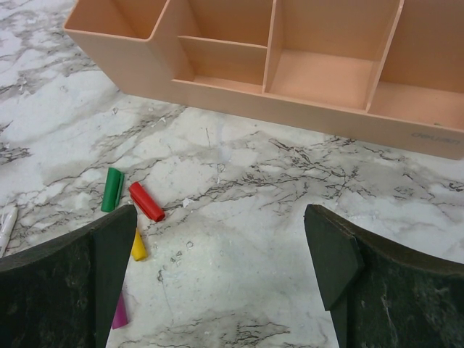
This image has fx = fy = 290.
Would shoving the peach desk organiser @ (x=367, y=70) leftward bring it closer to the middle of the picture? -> yes
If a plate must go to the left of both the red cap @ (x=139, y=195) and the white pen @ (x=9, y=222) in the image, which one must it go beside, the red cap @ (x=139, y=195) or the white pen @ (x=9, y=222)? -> the white pen
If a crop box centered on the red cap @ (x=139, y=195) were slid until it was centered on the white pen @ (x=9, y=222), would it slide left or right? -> left
